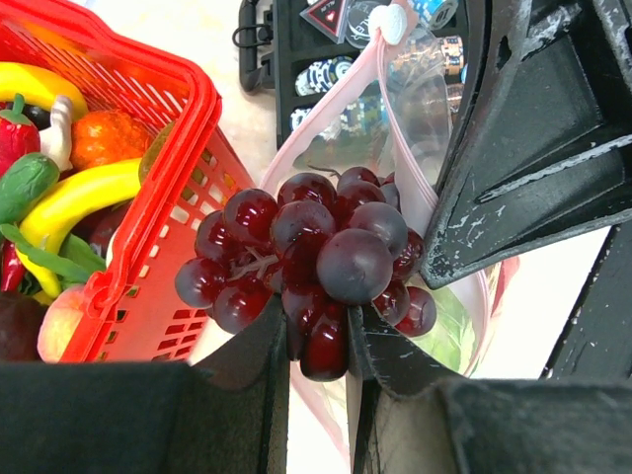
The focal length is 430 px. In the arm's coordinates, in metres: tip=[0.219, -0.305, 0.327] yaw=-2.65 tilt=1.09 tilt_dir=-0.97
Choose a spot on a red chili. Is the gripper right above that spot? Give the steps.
Red chili: pixel (17, 140)
Going straight down, the gripper lands at: (321, 292)
Error right in the image ≈ -0.258 m
Error up in the image ≈ 0.126 m
Image right, in the arm's axes = (cos(yaw), sin(yaw)) = (cos(-2.65), sin(-2.65)) = (-0.882, -0.472)
Image up, in the arm's axes = (-sin(yaw), cos(yaw)) = (0.472, -0.882)
Move = error right × image right + error up × image up = -0.258 × (-0.882, -0.472) + 0.126 × (0.472, -0.882) = (0.287, 0.011) m
Goal = tip + move = (0.219, -0.305) + (0.287, 0.011) = (0.506, -0.294) m
Length of the move = √(0.287² + 0.011²) = 0.287 m
Lined up (within 0.02 m)? 0.287 ≥ 0.02, so no
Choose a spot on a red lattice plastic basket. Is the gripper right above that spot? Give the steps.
Red lattice plastic basket: pixel (138, 326)
Going straight down, the gripper lands at: (321, 292)
Error right in the image ≈ -0.171 m
Error up in the image ≈ -0.012 m
Image right, in the arm's axes = (cos(yaw), sin(yaw)) = (cos(-2.65), sin(-2.65)) = (-0.882, -0.472)
Image up, in the arm's axes = (-sin(yaw), cos(yaw)) = (0.472, -0.882)
Move = error right × image right + error up × image up = -0.171 × (-0.882, -0.472) + (-0.012) × (0.472, -0.882) = (0.145, 0.091) m
Goal = tip + move = (0.219, -0.305) + (0.145, 0.091) = (0.364, -0.214) m
Length of the move = √(0.145² + 0.091²) = 0.171 m
Lined up (within 0.02 m)? 0.171 ≥ 0.02, so no
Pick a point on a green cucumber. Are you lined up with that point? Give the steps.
Green cucumber: pixel (31, 175)
Going straight down, the gripper lands at: (321, 292)
Error right in the image ≈ -0.239 m
Error up in the image ≈ 0.096 m
Image right, in the arm's axes = (cos(yaw), sin(yaw)) = (cos(-2.65), sin(-2.65)) = (-0.882, -0.472)
Image up, in the arm's axes = (-sin(yaw), cos(yaw)) = (0.472, -0.882)
Move = error right × image right + error up × image up = -0.239 × (-0.882, -0.472) + 0.096 × (0.472, -0.882) = (0.256, 0.028) m
Goal = tip + move = (0.219, -0.305) + (0.256, 0.028) = (0.475, -0.277) m
Length of the move = √(0.256² + 0.028²) = 0.258 m
Lined up (within 0.02 m)? 0.258 ≥ 0.02, so no
